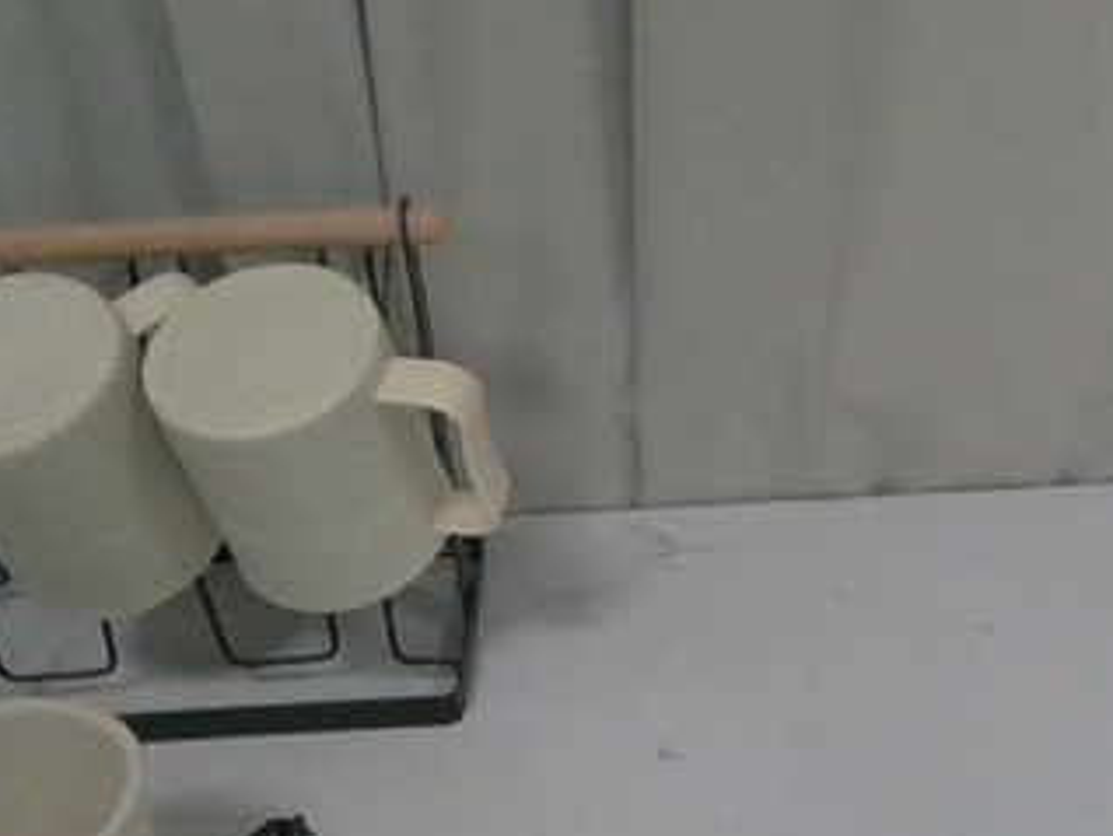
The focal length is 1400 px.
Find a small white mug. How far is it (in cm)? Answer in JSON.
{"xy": [8, 393], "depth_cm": 40.7}
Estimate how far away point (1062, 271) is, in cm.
57.8
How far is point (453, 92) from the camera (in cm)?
50.6
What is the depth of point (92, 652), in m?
0.539
